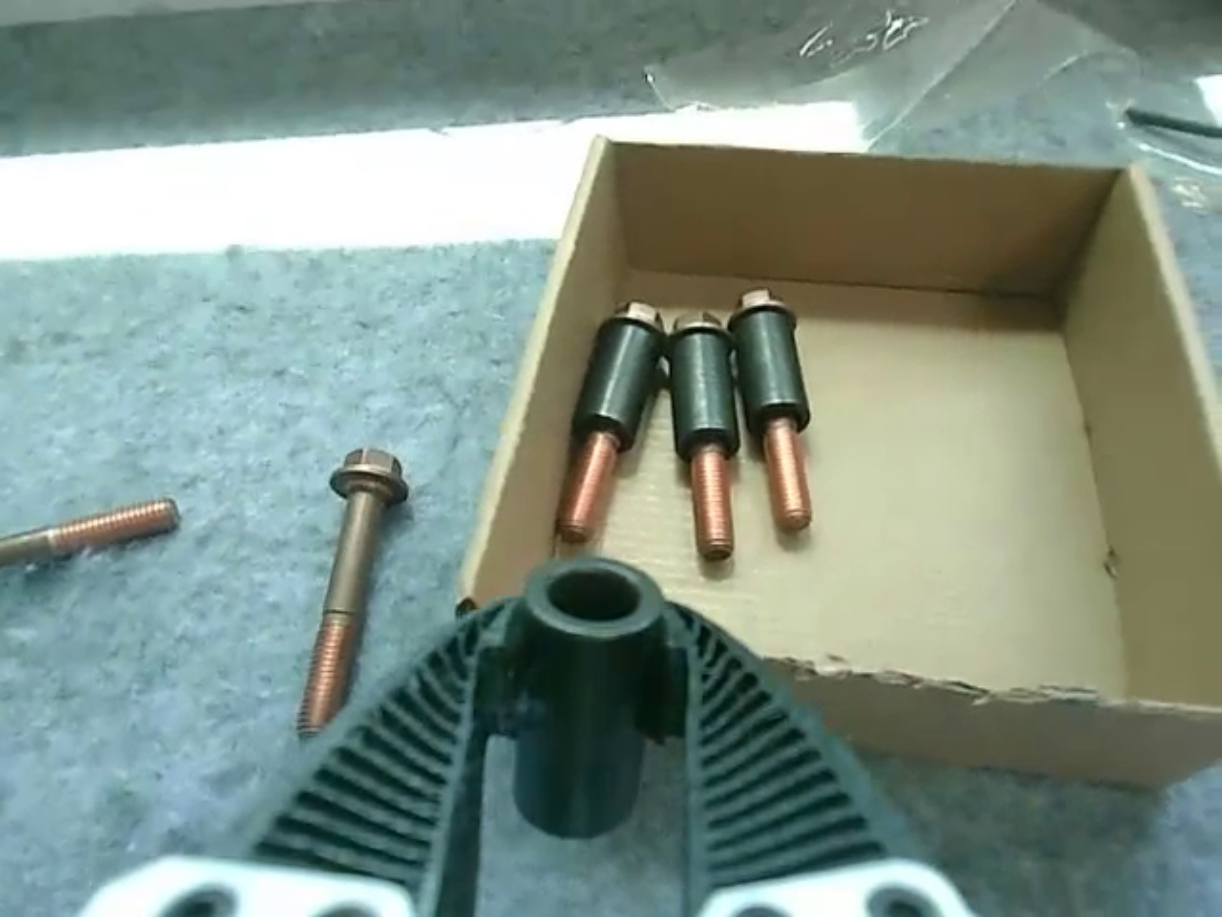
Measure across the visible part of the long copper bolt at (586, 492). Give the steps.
Real size ≈ 3.3 cm
Edge pixels: (572, 541), (605, 431)
Size in the image = √((605 − 572)² + (541 − 431)²) = 115 px
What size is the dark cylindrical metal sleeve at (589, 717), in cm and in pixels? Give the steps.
Real size ≈ 3.9 cm
Edge pixels: (589, 558), (589, 835)
Size in the image = 835 − 558 = 277 px
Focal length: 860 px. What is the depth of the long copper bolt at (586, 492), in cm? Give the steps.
Distance = focal length × real size / size in the image = 860 × 3.3 / 115 = 24.7 cm
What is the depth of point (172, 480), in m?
0.251
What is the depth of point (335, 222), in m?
0.317
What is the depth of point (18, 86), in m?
0.382
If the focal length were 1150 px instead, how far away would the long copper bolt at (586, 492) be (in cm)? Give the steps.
Distance = focal length × real size / size in the image = 1150 × 3.3 / 115 = 33.0 cm
